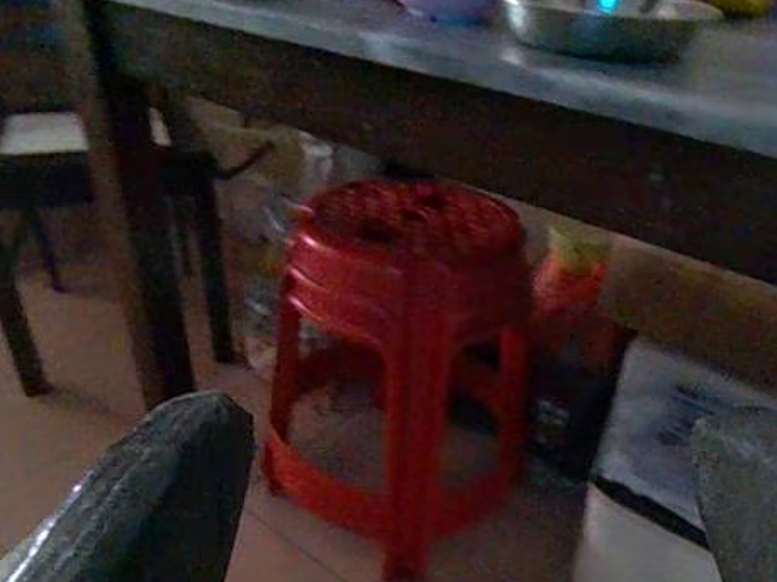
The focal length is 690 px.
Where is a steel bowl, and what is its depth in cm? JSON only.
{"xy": [616, 24], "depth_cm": 42.9}
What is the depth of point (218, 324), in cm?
130.0
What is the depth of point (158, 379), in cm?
102.4
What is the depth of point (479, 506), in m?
0.97
